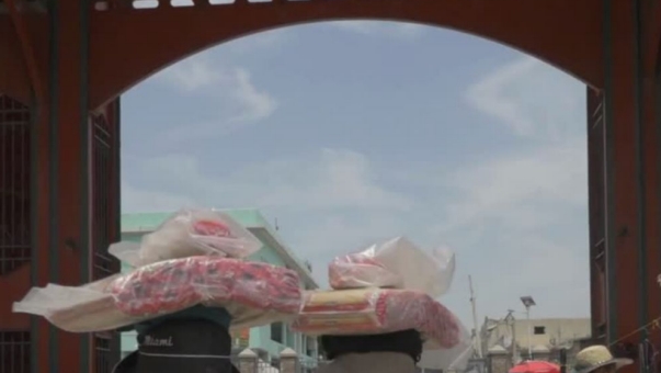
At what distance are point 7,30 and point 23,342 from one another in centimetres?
363

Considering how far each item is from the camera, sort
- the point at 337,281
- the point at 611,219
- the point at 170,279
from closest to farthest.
1. the point at 170,279
2. the point at 337,281
3. the point at 611,219

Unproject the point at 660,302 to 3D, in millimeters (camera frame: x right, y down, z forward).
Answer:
(3490, 1223, 14017)

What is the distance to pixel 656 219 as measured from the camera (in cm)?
1410

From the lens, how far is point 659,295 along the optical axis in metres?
14.0

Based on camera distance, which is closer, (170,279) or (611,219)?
(170,279)

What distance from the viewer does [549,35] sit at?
14.7m

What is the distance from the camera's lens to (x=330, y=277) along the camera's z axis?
3.58 metres

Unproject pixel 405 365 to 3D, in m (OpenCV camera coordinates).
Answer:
(0.18, 0.43, 3.21)

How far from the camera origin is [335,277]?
3.53 metres

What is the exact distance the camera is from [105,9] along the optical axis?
15.5 m

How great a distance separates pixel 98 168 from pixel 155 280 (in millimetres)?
13317

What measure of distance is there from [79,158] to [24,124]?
0.88m

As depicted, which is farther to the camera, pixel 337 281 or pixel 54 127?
pixel 54 127

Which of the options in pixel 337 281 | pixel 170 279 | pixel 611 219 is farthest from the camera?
pixel 611 219

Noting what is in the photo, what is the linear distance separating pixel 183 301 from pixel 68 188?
41.5 ft

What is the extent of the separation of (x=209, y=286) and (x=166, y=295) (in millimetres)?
90

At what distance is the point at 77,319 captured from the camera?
2882 millimetres

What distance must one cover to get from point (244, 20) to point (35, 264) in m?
3.66

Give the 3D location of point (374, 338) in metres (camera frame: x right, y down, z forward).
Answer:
(0.11, 0.38, 3.30)

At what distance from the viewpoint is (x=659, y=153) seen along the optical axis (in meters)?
14.2

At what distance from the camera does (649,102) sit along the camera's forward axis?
46.9 ft

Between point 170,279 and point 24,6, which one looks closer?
point 170,279
